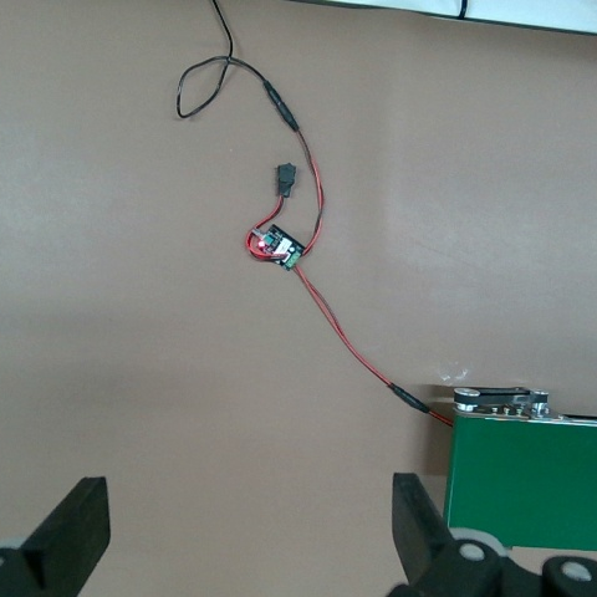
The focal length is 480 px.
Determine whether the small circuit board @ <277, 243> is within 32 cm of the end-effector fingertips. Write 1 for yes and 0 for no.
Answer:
0
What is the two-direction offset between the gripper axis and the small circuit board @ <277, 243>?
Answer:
0.3 cm to the right, then 9.8 cm up
